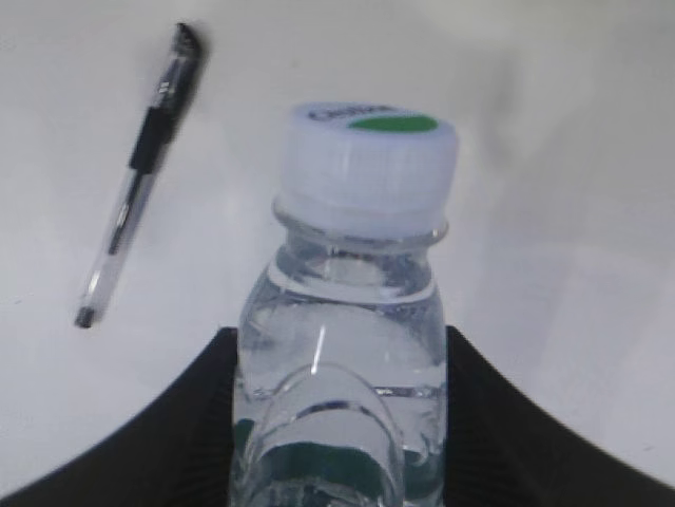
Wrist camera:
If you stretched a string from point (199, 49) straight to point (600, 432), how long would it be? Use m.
0.251 m
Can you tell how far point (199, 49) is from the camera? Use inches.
8.9 in
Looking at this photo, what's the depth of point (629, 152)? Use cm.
22.3 cm
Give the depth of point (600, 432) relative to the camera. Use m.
0.243 m
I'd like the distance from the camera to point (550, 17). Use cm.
21.7 cm
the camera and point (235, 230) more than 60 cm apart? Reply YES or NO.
NO
